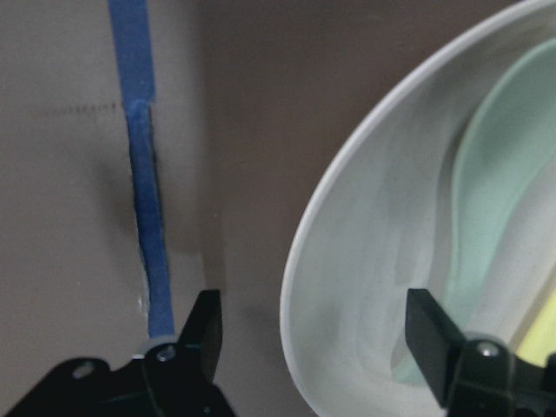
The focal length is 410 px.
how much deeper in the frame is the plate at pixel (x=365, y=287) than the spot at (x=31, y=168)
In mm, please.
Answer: 45
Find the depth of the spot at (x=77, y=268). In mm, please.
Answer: 144
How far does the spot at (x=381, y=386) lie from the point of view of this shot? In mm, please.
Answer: 187
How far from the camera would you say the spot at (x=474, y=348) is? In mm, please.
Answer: 105
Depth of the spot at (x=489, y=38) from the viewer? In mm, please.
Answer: 127
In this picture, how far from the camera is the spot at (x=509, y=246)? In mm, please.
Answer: 171
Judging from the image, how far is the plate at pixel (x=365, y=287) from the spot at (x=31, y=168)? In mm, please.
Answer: 129
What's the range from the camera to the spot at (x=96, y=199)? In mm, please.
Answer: 133
